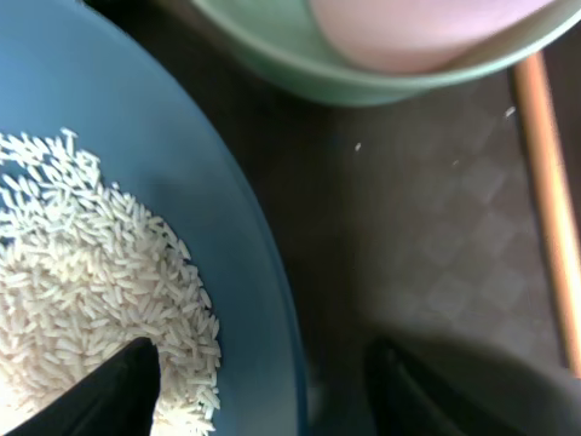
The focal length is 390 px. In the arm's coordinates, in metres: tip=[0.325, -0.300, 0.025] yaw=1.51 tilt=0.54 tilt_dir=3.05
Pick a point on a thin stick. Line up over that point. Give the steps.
Thin stick: at (547, 162)
Going straight down, the gripper lands at: (253, 332)
Offset right in the picture ≈ 0.095 m
Offset up in the picture ≈ 0.055 m
Picture right, in the arm's axes = (cos(yaw), sin(yaw)) = (cos(1.51), sin(1.51)) = (0.061, 0.998)
Picture up, in the arm's axes = (-sin(yaw), cos(yaw)) = (-0.998, 0.061)
Move = offset right × picture right + offset up × picture up = 0.095 × (0.061, 0.998) + 0.055 × (-0.998, 0.061) = (-0.049, 0.098) m
Goal = tip + move = (0.325, -0.300) + (-0.049, 0.098) = (0.276, -0.202) m
Length of the move = √((-0.049)² + 0.098²) = 0.110 m
Lined up before the move (within 0.02 m)? 0.110 ≥ 0.02, so no
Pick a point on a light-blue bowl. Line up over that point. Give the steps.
Light-blue bowl: at (9, 66)
Going straight down, the gripper lands at: (253, 332)
Offset right in the picture ≈ -0.068 m
Offset up in the picture ≈ 0.076 m
Picture right, in the arm's axes = (cos(yaw), sin(yaw)) = (cos(1.51), sin(1.51)) = (0.061, 0.998)
Picture up, in the arm's axes = (-sin(yaw), cos(yaw)) = (-0.998, 0.061)
Move = offset right × picture right + offset up × picture up = -0.068 × (0.061, 0.998) + 0.076 × (-0.998, 0.061) = (-0.080, -0.063) m
Goal = tip + move = (0.325, -0.300) + (-0.080, -0.063) = (0.245, -0.363) m
Length of the move = √((-0.080)² + (-0.063)²) = 0.102 m
Lined up before the move (within 0.02 m)? 0.102 ≥ 0.02, so no
